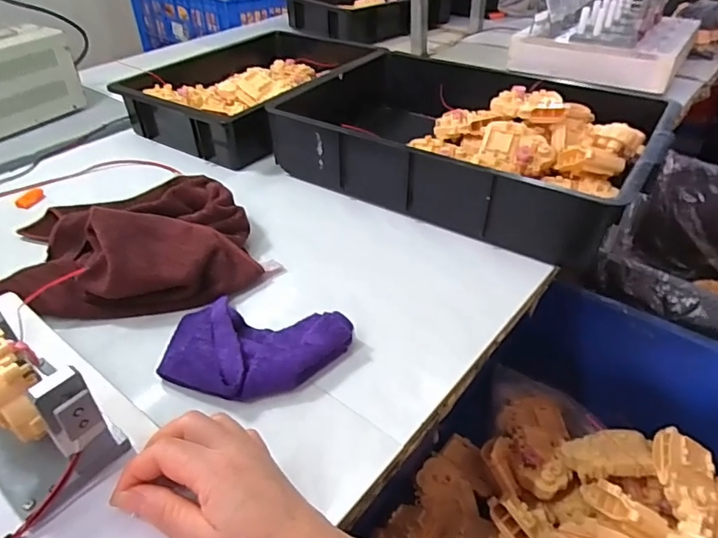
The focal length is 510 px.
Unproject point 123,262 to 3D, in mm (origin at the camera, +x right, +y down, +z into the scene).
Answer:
(-236, -7, 496)

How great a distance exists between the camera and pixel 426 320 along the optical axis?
1.765 ft

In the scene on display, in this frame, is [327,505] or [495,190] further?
[495,190]

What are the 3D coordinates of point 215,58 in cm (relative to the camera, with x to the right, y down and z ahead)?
(-29.8, -43.6, 103.1)

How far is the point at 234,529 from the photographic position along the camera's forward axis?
267 mm

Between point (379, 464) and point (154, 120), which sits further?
point (154, 120)

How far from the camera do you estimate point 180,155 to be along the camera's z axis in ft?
2.68

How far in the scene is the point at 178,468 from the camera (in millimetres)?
285

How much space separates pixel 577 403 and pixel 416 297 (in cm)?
34.0

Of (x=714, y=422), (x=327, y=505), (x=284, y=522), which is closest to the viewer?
(x=284, y=522)

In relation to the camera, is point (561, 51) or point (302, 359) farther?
point (561, 51)

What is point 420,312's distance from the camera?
1.807 ft

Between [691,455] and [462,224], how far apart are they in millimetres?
363

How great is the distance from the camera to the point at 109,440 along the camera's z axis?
0.31 metres

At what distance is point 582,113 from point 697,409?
0.43 meters

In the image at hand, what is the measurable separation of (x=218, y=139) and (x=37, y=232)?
0.940 ft

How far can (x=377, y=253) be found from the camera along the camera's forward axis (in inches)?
25.14

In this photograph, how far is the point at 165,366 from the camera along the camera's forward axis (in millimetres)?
455

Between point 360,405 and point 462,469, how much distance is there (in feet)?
1.00

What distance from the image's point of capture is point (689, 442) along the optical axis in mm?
595

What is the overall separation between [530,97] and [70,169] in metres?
0.74

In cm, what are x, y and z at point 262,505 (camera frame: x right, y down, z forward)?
(-5.2, 12.8, 27.0)

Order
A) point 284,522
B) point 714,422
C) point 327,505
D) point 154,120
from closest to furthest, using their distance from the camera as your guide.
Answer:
point 284,522 < point 327,505 < point 714,422 < point 154,120
